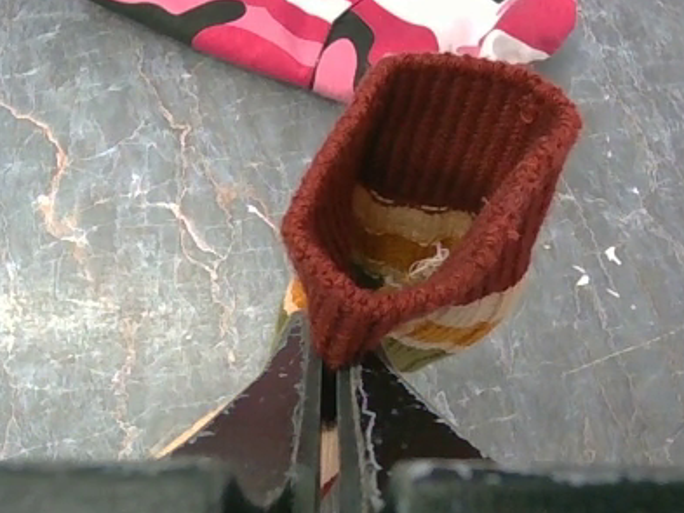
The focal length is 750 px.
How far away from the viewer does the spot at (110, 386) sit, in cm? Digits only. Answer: 35.5
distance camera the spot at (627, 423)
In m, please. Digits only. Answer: 0.386
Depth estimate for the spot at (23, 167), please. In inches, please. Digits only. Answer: 15.3
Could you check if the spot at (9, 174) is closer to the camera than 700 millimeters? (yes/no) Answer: Yes.
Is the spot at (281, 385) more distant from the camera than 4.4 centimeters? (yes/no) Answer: Yes.
